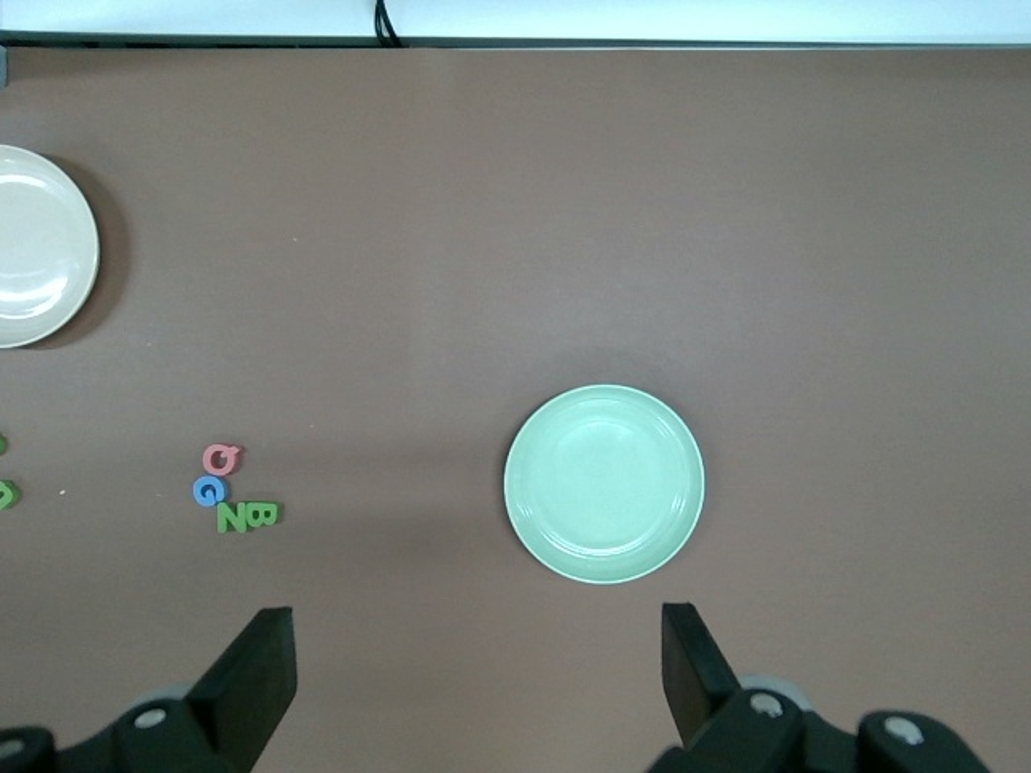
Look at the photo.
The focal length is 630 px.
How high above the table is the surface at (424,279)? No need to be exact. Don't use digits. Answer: zero inches
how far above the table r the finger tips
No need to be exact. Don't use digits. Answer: nineteen inches
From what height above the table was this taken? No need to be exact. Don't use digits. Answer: twenty-five inches
